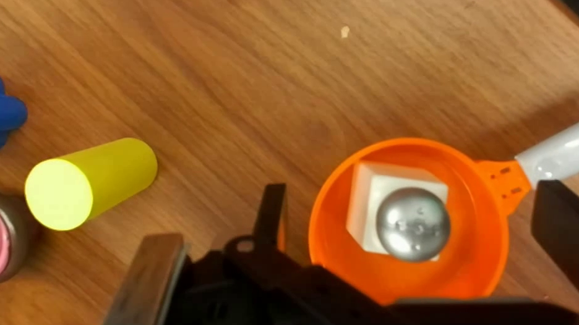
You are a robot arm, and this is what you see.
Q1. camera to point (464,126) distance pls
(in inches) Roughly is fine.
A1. Maybe 9 inches.

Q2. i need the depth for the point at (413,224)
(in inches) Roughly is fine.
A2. It's 6 inches away.

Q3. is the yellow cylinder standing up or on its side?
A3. on its side

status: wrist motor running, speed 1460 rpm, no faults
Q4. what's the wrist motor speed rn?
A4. The wrist motor is running at 1460 rpm.

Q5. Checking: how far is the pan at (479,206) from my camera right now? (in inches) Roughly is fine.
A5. Approximately 8 inches.

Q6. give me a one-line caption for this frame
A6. A toy orange pan holding a white block and a shiny metal ball sits on a wooden surface near a yellow cylinder.

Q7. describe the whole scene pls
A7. A wood-grain surface is seen from above, with an orange pan on the right that has a white block and a silver ball in it. A yellow cylinder lies to the left, with a blue object and a metallic item with a pink part cut off at the left edge. Dark gripper parts show along the bottom and right.

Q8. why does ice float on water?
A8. Ice is less dense than liquid water because water expands as it freezes.

